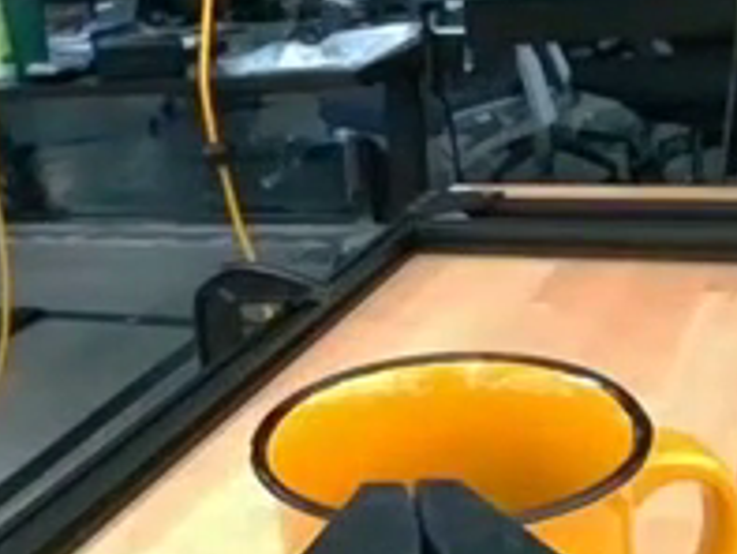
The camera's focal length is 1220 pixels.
(1) camera to the spot at pixel <334, 5> distance pls
[A] 1178.3cm
[B] 551.4cm
[C] 2517.7cm
[D] 258.1cm
Solution: D
(2) what's the real distance the spot at pixel <331, 537> to the spot at pixel <506, 398>
[A] 20.6cm
[B] 29.8cm
Solution: B
(3) Need to know the nearer one: the spot at pixel <331, 537> or the spot at pixel <660, 1>.
[A] the spot at pixel <331, 537>
[B] the spot at pixel <660, 1>
Solution: A
(4) Could you estimate how far the spot at pixel <499, 282> is from the camera?
[A] 26.4cm
[B] 44.9cm
[C] 76.3cm
Solution: C
(5) Would you say the spot at pixel <488, 241> is behind the spot at pixel <226, 349>, depth-wise, from the camera's view?
[A] No
[B] Yes
Solution: B
(6) I want to know how far the spot at pixel <334, 5> is from the spot at pixel <660, 1>.
[A] 158.0cm
[B] 76.6cm
Solution: A
(7) The spot at pixel <506, 398> — depth?
[A] 75.3cm
[B] 19.6cm
[C] 38.5cm
Solution: C
